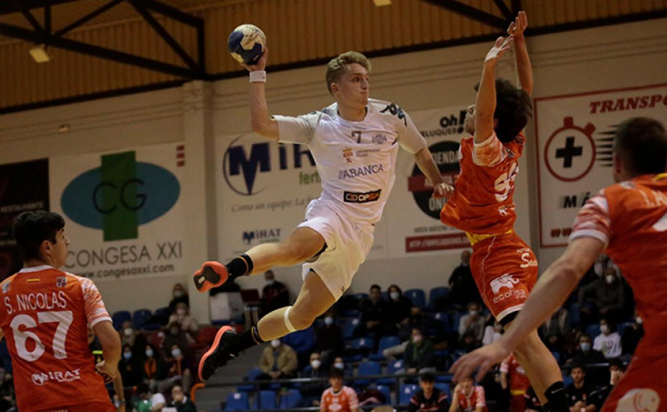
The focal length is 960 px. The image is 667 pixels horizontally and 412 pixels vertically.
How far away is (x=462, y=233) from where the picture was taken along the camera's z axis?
21.4 m

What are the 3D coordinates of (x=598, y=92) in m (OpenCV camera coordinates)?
(5.57, -2.37, 20.17)

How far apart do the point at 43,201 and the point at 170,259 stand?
13.5 ft

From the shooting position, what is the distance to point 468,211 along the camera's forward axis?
7.07 metres

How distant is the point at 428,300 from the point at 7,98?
13.2m

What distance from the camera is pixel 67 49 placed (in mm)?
21094

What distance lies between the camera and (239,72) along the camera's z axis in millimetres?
23328

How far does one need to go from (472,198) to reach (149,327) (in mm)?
17165

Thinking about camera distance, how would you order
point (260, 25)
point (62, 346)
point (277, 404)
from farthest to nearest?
point (260, 25) > point (277, 404) > point (62, 346)

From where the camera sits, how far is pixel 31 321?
6.07 m

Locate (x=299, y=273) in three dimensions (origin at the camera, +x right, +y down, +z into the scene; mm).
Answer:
(-799, 1555, 22281)

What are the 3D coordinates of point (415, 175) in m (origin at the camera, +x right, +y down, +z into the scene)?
(1.84, -0.68, 21.66)

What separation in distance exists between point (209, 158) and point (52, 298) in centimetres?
1768

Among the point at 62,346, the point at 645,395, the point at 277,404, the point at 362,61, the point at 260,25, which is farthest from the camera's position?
the point at 260,25

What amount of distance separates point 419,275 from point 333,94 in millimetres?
14182

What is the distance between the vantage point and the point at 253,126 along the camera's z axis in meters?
7.40

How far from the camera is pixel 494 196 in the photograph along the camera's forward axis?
7027mm

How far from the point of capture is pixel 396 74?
861 inches

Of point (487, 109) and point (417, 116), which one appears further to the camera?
point (417, 116)

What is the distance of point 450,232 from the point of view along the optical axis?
21.3 m

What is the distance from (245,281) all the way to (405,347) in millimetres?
6444

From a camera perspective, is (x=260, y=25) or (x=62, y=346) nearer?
(x=62, y=346)

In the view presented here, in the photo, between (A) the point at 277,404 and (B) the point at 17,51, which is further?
(B) the point at 17,51
